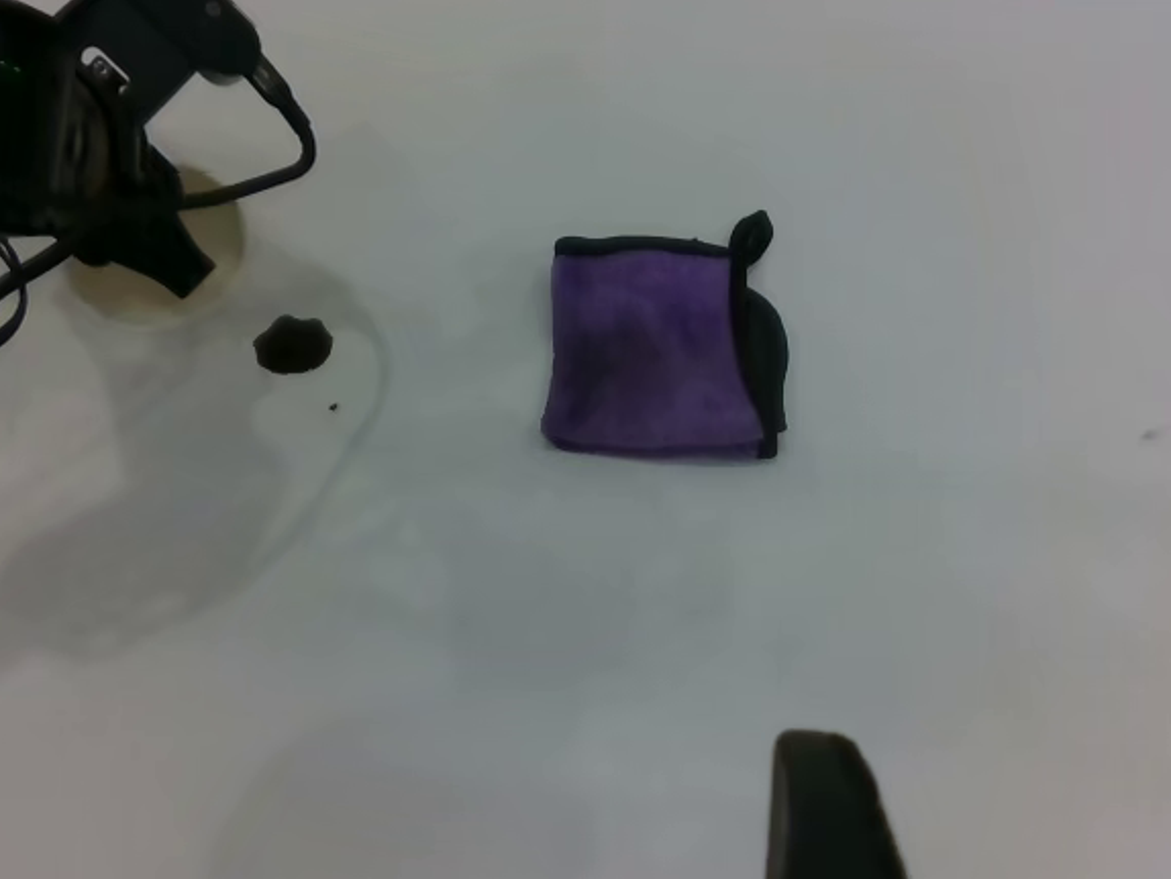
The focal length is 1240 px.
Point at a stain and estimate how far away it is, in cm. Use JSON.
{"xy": [294, 345], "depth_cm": 60.9}
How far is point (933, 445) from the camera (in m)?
0.551
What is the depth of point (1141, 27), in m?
0.667
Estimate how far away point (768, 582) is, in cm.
52.4
